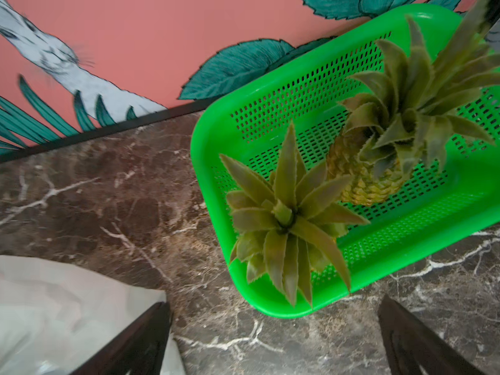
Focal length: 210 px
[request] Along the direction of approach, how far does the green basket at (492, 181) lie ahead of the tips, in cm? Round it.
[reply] 17 cm
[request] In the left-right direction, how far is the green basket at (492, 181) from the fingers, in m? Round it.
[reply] right: 0.27 m
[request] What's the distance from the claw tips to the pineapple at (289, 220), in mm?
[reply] 55 mm
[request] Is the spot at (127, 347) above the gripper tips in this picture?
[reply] no
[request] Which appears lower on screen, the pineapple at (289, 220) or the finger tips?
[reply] the finger tips
